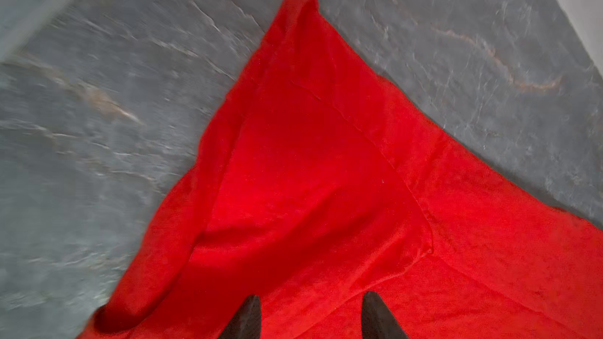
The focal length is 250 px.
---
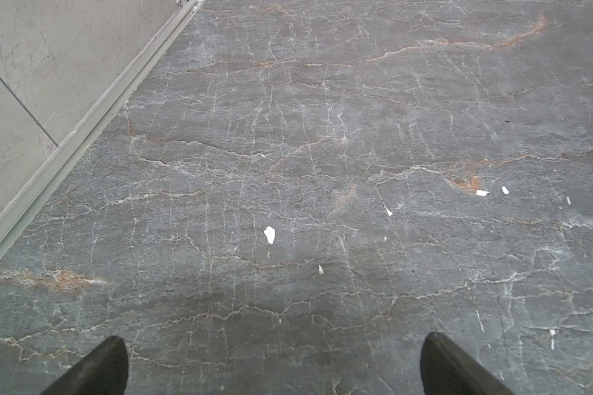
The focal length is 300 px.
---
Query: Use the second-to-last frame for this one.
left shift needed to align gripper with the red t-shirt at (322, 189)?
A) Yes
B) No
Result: B
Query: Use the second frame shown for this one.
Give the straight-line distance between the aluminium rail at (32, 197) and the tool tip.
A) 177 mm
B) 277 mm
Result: B
